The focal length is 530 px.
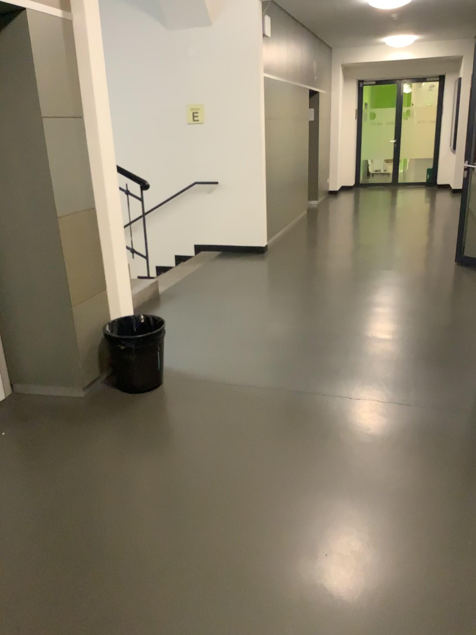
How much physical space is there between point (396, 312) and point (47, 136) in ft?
9.73

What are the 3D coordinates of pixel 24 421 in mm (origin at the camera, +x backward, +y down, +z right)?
(-2980, 622, -1188)

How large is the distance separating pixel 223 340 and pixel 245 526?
2.00 metres

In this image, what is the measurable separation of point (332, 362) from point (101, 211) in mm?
1767

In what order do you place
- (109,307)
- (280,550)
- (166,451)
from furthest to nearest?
(109,307), (166,451), (280,550)

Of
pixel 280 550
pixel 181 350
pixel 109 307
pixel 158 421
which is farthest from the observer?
pixel 181 350

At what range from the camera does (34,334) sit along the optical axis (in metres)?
3.13

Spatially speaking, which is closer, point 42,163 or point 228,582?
point 228,582

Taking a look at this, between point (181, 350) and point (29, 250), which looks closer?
point (29, 250)

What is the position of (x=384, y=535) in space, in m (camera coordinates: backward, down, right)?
(-2.03, 0.86, 0.56)

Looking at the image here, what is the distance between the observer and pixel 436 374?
10.9 feet

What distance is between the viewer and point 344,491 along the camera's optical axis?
229 cm

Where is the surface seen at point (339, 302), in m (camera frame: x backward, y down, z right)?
(-4.68, -0.07, 0.90)

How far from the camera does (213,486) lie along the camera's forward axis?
2363mm

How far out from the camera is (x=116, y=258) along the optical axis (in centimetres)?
335

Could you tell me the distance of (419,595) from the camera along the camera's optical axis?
177 cm

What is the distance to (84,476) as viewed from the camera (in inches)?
96.7

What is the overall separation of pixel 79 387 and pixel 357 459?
1.69 meters

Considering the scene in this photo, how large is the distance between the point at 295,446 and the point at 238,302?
231 cm

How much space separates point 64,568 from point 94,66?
8.31 feet

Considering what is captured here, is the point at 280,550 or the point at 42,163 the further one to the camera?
the point at 42,163

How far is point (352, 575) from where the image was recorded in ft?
6.08

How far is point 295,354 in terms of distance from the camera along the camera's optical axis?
370 centimetres
